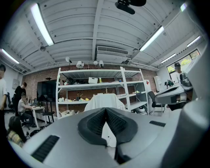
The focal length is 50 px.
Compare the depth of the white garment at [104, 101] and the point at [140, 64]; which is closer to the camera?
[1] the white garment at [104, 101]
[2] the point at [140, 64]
[1]
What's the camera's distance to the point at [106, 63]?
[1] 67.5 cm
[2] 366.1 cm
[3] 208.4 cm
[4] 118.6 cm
[3]
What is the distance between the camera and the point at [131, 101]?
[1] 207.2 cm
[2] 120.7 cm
[1]
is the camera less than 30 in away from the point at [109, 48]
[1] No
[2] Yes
[1]
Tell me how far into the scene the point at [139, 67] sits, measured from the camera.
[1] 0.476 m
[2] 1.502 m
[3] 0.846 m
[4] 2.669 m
[4]
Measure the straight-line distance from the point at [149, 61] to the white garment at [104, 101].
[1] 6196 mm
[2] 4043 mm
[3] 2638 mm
[2]
